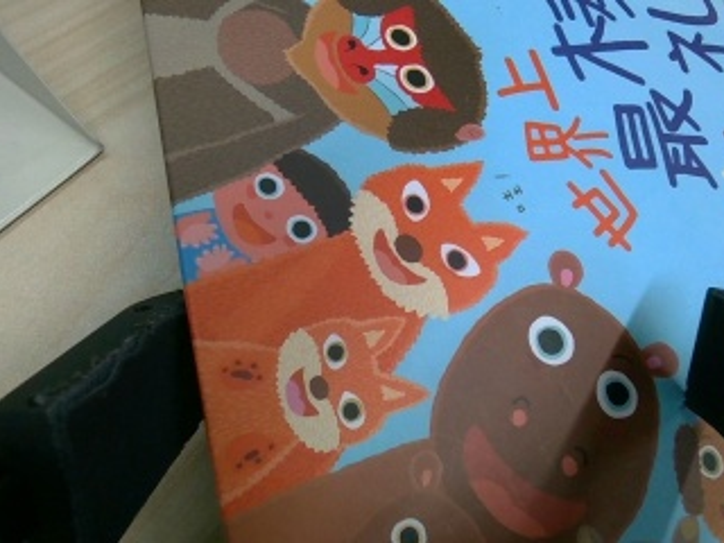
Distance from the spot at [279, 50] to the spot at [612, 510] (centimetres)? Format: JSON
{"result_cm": 10.1}
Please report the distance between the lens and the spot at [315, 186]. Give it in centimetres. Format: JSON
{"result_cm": 8.6}
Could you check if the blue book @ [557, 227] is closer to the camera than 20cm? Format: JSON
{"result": true}
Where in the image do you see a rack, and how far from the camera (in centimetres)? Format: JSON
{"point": null, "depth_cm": null}
